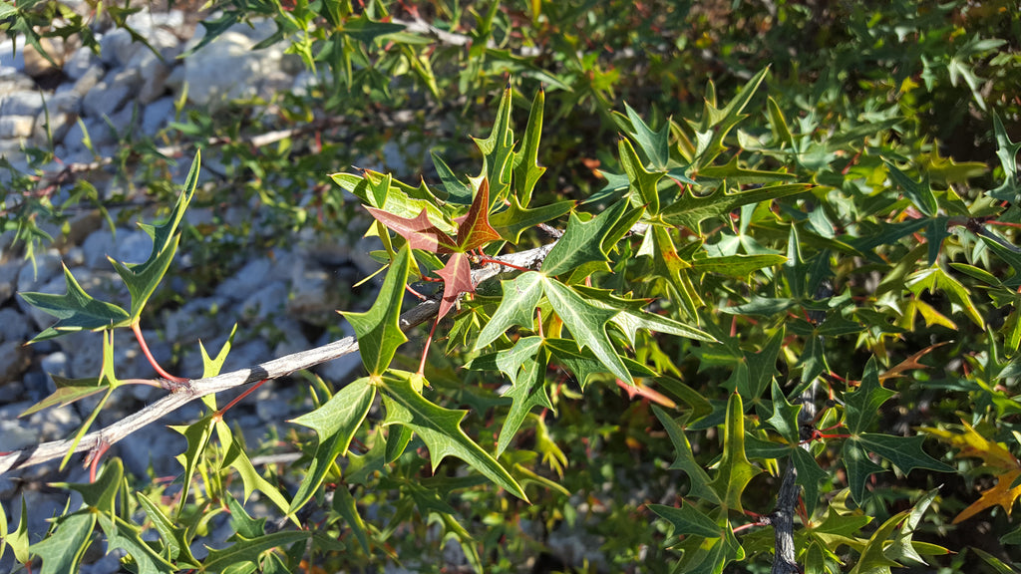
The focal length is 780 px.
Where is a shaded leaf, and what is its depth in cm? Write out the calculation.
Pixel: (440, 430)
Opposite edges: (381, 383), (526, 499)
Span in the image = √((526 − 381)² + (499 − 383)²) = 186 px
Physical span ≈ 5.0 cm
Depth = focal length × physical span ÷ span in the image = 780 × 5.0 ÷ 186 = 21.0 cm
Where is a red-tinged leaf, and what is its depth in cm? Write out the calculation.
Pixel: (417, 231)
Opposite edges: (365, 206), (457, 249)
Span in the image = √((457 − 365)² + (249 − 206)²) = 102 px
Physical span ≈ 2.8 cm
Depth = focal length × physical span ÷ span in the image = 780 × 2.8 ÷ 102 = 21.4 cm
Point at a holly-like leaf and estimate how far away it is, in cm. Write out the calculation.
Pixel: (161, 249)
Opposite edges: (132, 321), (201, 157)
Span in the image = √((201 − 132)² + (321 − 157)²) = 178 px
Physical span ≈ 5.0 cm
Depth = focal length × physical span ÷ span in the image = 780 × 5.0 ÷ 178 = 21.9 cm
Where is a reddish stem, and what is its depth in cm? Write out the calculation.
Pixel: (152, 358)
Opposite edges: (131, 326), (174, 382)
Span in the image = √((174 − 131)² + (382 − 326)²) = 71 px
Physical span ≈ 2.1 cm
Depth = focal length × physical span ÷ span in the image = 780 × 2.1 ÷ 71 = 23.1 cm
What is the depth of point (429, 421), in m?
0.21
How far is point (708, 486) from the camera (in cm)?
27.7
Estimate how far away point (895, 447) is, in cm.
29.4
